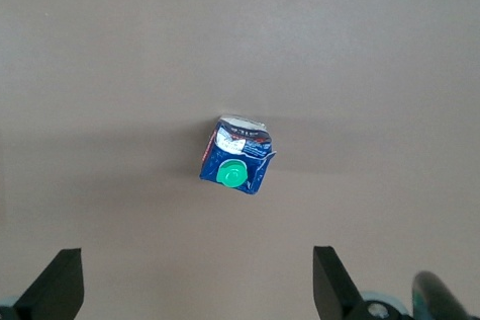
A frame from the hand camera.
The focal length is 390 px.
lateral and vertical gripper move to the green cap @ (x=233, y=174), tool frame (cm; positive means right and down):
2.5, 4.5
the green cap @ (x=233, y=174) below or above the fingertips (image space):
above
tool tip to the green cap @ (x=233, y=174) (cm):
28.2
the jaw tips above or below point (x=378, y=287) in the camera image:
above
